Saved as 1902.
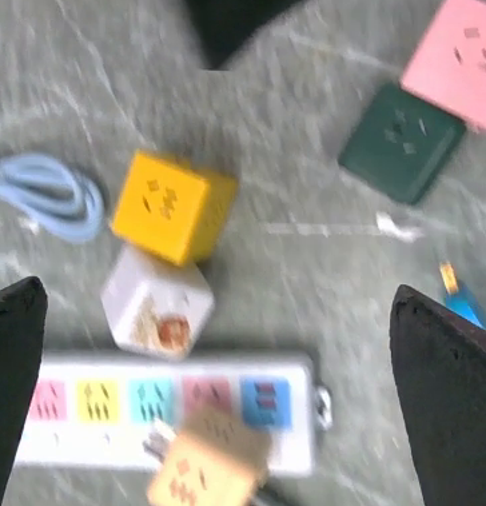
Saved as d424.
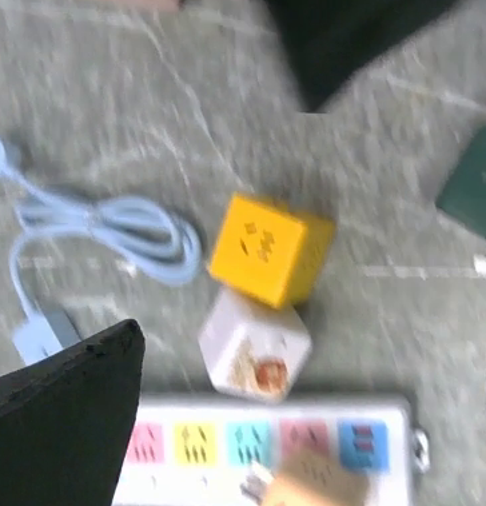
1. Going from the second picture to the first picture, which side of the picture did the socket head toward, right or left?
Left.
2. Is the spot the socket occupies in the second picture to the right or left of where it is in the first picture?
Right.
